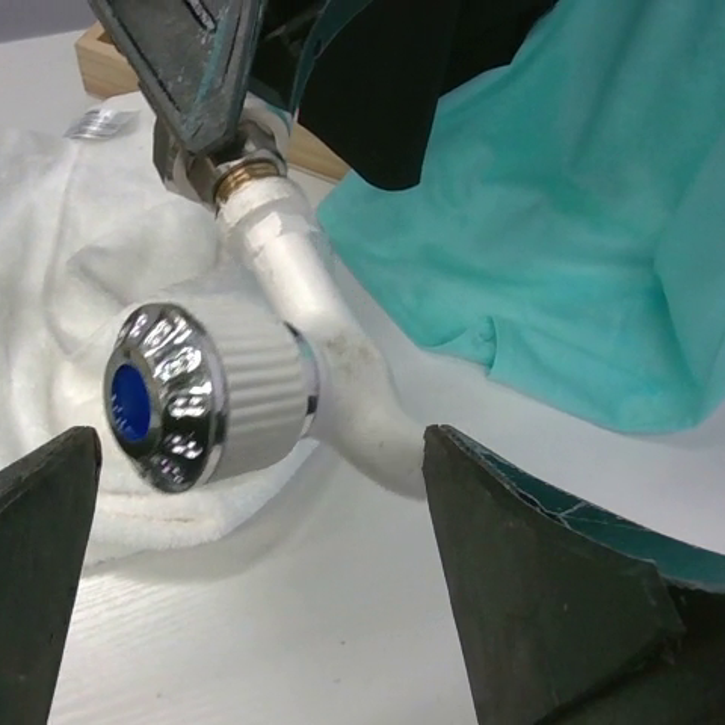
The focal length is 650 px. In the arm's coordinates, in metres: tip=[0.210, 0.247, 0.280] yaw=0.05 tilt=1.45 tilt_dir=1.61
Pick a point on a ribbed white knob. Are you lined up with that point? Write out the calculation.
Ribbed white knob: pixel (209, 373)
Spot straight below the gripper: (258, 438)
Offset right in the image ≈ -0.011 m
Offset up in the image ≈ -0.002 m
Image right, in the arm's axes = (cos(yaw), sin(yaw)) = (cos(0.05), sin(0.05)) = (0.999, 0.050)
Image up, in the arm's axes = (-sin(yaw), cos(yaw)) = (-0.050, 0.999)
Move = offset right × image right + offset up × image up = -0.011 × (0.999, 0.050) + (-0.002) × (-0.050, 0.999) = (-0.011, -0.003) m
Goal = tip + move = (0.210, 0.247) + (-0.011, -0.003) = (0.199, 0.244) m
Distance to move = √((-0.011)² + (-0.003)²) = 0.011 m
Lined up (within 0.02 m)? 0.011 < 0.02, so yes
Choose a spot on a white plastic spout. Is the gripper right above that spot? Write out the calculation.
White plastic spout: pixel (271, 227)
Spot straight below the gripper: (258, 438)
Offset right in the image ≈ 0.002 m
Offset up in the image ≈ 0.056 m
Image right, in the arm's axes = (cos(yaw), sin(yaw)) = (cos(0.05), sin(0.05)) = (0.999, 0.050)
Image up, in the arm's axes = (-sin(yaw), cos(yaw)) = (-0.050, 0.999)
Move = offset right × image right + offset up × image up = 0.002 × (0.999, 0.050) + 0.056 × (-0.050, 0.999) = (-0.001, 0.056) m
Goal = tip + move = (0.210, 0.247) + (-0.001, 0.056) = (0.209, 0.303) m
Distance to move = √((-0.001)² + 0.056²) = 0.056 m
Lined up (within 0.02 m)? 0.056 ≥ 0.02, so no
